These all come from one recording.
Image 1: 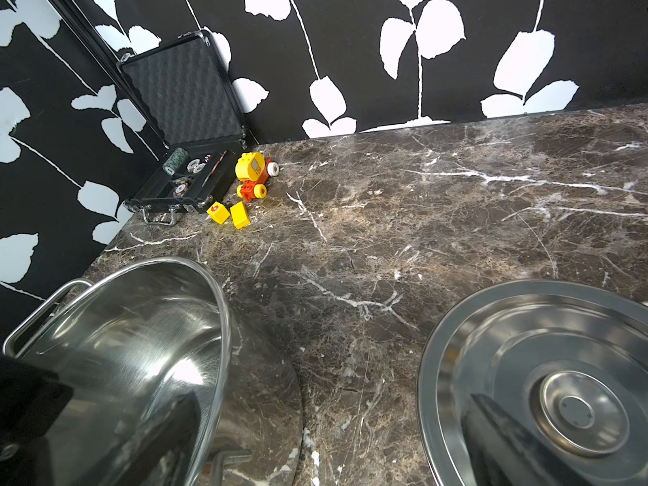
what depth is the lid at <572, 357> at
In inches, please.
~9.9 inches
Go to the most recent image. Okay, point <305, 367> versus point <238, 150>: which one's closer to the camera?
point <305, 367>
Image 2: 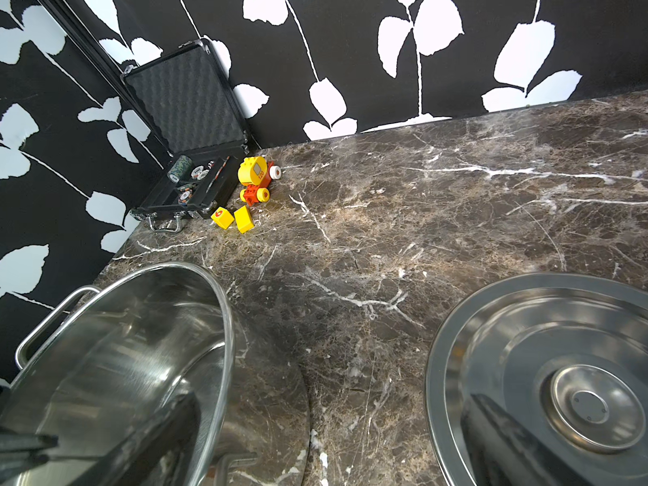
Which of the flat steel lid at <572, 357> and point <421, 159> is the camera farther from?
point <421, 159>
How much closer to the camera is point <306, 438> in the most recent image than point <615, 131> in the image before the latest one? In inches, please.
4.4 inches
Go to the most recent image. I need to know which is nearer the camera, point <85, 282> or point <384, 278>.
point <384, 278>
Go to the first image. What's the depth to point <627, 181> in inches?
~13.5 inches
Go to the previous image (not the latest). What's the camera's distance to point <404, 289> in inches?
~13.9 inches
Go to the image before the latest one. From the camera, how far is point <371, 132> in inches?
~23.0 inches
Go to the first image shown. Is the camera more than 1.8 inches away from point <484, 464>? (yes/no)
yes
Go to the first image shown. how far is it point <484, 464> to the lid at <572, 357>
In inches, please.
~10.1 inches
